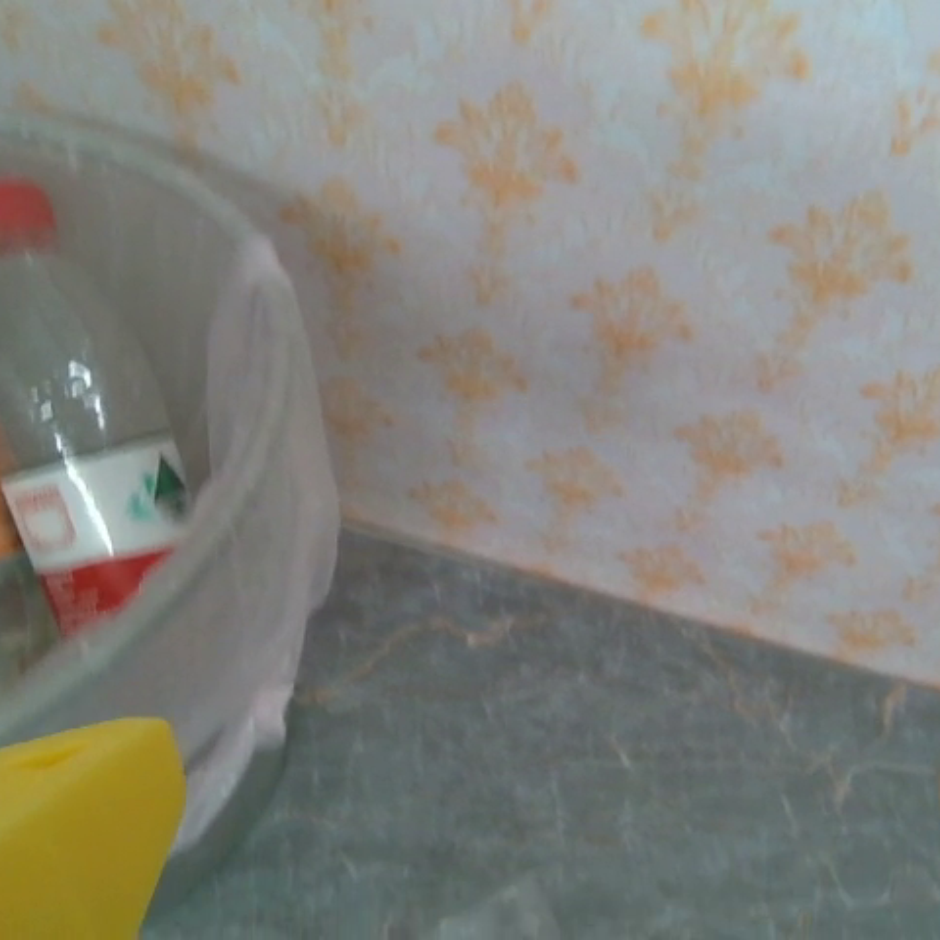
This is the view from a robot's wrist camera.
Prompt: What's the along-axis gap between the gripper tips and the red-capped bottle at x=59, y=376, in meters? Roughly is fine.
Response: Looks like 0.19 meters.

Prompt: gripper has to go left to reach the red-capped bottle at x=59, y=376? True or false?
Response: True.

